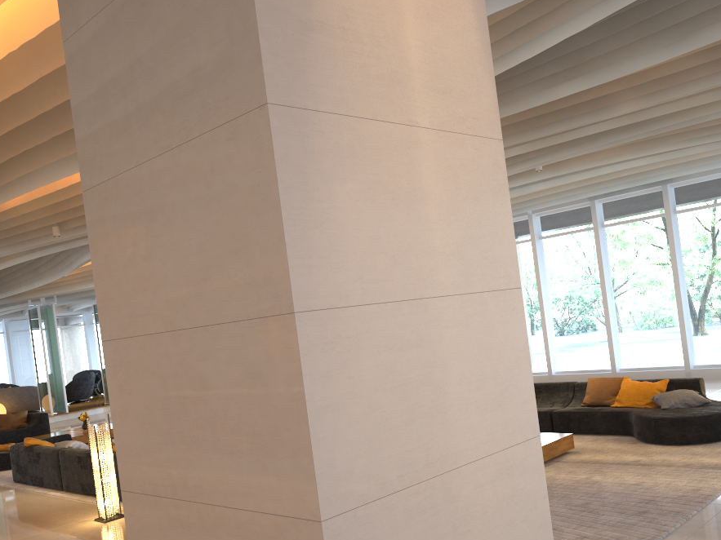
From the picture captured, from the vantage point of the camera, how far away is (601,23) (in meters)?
5.71

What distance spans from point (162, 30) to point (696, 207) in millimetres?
12036

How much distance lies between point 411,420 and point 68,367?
28779 millimetres

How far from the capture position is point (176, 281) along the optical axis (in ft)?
8.46

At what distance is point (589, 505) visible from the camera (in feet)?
19.7

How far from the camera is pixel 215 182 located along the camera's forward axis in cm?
238

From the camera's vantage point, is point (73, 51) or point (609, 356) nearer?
point (73, 51)

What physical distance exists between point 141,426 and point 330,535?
105 cm

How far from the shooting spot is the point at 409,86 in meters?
2.67

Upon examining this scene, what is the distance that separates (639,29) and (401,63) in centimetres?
367

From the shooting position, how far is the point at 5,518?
855cm

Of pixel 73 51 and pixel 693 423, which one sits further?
pixel 693 423

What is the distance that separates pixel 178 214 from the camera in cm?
255

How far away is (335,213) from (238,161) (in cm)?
34

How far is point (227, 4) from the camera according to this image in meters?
2.29

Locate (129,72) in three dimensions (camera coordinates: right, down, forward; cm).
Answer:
(-85, -72, 273)

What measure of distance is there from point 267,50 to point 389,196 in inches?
24.7

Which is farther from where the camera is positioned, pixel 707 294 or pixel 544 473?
pixel 707 294

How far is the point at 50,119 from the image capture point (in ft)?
20.3

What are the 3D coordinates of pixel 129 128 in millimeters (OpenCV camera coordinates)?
(-860, -525, 2751)

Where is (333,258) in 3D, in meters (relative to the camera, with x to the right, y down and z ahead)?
(-0.08, -0.03, 2.28)

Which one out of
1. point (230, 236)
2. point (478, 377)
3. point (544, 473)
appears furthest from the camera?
point (544, 473)

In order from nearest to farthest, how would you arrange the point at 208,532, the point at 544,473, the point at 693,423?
the point at 208,532 < the point at 544,473 < the point at 693,423
